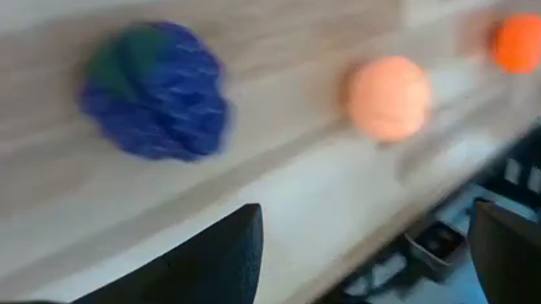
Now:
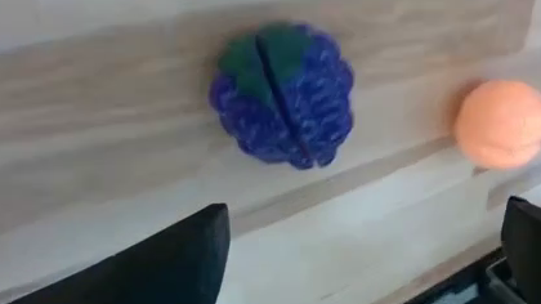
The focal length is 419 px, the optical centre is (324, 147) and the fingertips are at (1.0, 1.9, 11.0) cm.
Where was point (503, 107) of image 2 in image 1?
[385, 82]
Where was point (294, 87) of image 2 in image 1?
[158, 83]
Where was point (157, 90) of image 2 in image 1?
[32, 101]
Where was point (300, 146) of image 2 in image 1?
[179, 140]
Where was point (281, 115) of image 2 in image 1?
[150, 112]
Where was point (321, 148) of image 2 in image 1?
[200, 140]
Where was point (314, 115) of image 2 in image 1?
[183, 108]
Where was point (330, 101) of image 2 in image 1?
[198, 91]
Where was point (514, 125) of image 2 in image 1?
[399, 98]
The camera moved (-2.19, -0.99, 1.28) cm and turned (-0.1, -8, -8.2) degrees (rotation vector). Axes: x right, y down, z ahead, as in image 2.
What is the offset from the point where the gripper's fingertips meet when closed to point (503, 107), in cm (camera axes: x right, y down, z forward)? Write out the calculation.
Same point in image 1: (385, 82)
Lens distortion: small
With the camera's turn undone = (385, 82) rotated by (0.1, 8, 8.2) degrees = (455, 93)
Disparity in x = 455 - 503 = -48 px
Pixels from centre = 455 - 324 = 131 px
Depth = (focal length · move right - pixels from centre · move ahead) / disparity = (419 · (-2.19) - 131 · 1.28) / (-48) = (-917.61 - 167.68) / (-48) = -1085.29 / (-48) = 22.6 cm
Right of the camera = (x - centre x) · depth / focal length = (503 - 324) · 22.6 / 419 = 9.7 cm
Down from the camera = (y - centre y) · depth / focal length = (107 - 147) · 22.6 / 419 = -2.2 cm
Offset = (right, down, depth) - fingertips = (9.7, -2.2, 22.6) - (1.0, 1.9, 11.0) = (8.7, -4.1, 11.6) cm
If I closed now, would that point be between the fingertips? no
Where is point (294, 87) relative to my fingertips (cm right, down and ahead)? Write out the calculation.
Same point in image 1: (158, 83)
Lens distortion: small
With the camera's turn undone = (158, 83) rotated by (0.1, 8, 8.2) degrees = (233, 67)
Disparity in x = 233 - 294 = -61 px
Pixels from centre = 233 - 324 = -91 px
Depth = (focal length · move right - pixels from centre · move ahead) / disparity = (419 · (-2.19) - (-91) · 1.28) / (-61) = (-917.61 - (-116.48)) / (-61) = -801.13 / (-61) = 13.1 cm
Right of the camera = (x - centre x) · depth / focal length = (294 - 324) · 13.1 / 419 = -0.9 cm
Down from the camera = (y - centre y) · depth / focal length = (87 - 147) · 13.1 / 419 = -1.9 cm
Offset = (right, down, depth) - fingertips = (-0.9, -1.9, 13.1) - (1.0, 1.9, 11.0) = (-1.9, -3.8, 2.1) cm
If I closed now, would that point be between the fingertips? no
